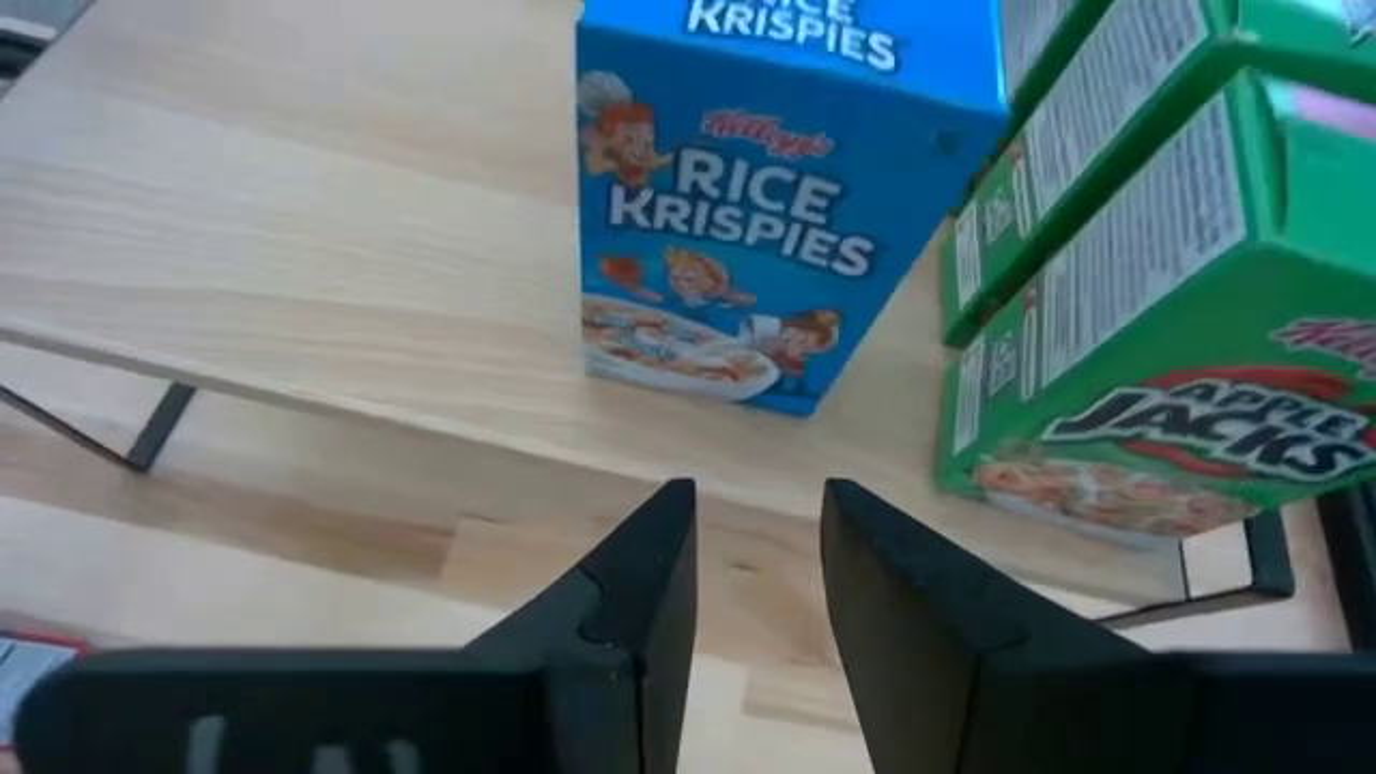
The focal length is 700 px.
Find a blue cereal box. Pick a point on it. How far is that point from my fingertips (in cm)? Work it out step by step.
Where the fingertips would meet: pixel (764, 510), depth ≈ 10.9 cm
Blue cereal box: pixel (796, 119), depth ≈ 12.0 cm
Ahead = object depth - fingertip depth = 12.0 - 10.9 = 1.1 cm
Right of the fingertips ≈ 0.7 cm
Down from the fingertips ≈ -6.6 cm
Distance = √(ahead² + right² + down²) = √(1.1² + 0.7² + (-6.6)²) = 6.7 cm
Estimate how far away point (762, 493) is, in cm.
20.6
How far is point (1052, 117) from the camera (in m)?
0.189
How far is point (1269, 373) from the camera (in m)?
0.130
